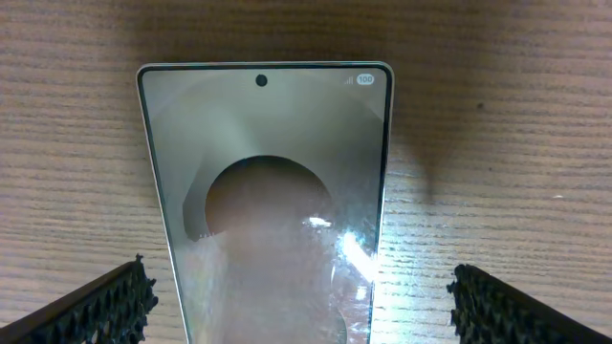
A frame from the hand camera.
tool tip to the phone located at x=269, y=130, in tool frame
(A) left: 0.011 meters, then up: 0.042 meters, then forward: 0.021 meters
(B) left: 0.011 meters, then down: 0.042 meters, then forward: 0.021 meters
A
